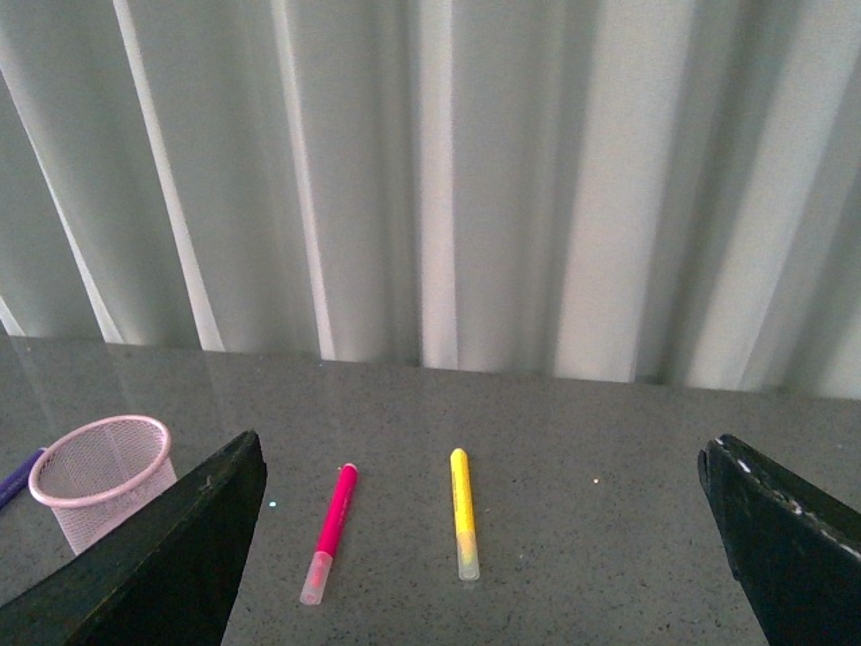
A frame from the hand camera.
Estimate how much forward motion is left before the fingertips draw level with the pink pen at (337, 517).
Around 23.1 centimeters to go.
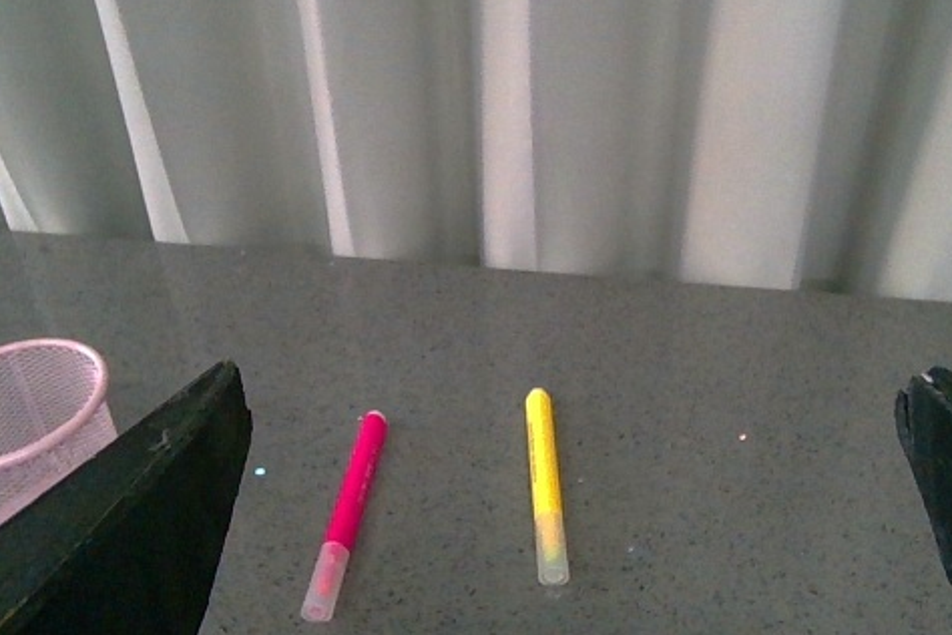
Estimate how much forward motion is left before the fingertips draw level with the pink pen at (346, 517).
Around 21.2 centimeters to go.
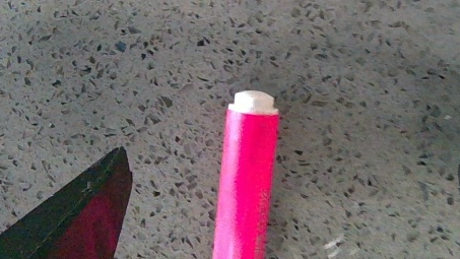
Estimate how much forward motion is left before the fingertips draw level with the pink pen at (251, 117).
Around 2.1 centimeters to go.
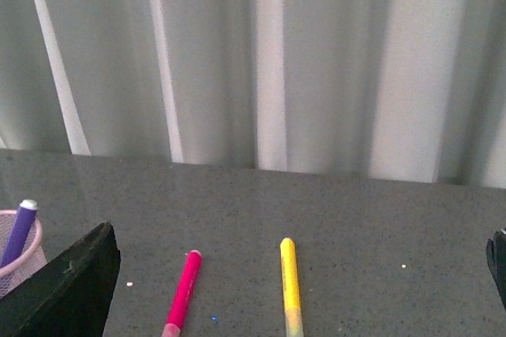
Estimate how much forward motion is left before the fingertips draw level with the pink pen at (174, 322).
Around 20.0 centimeters to go.
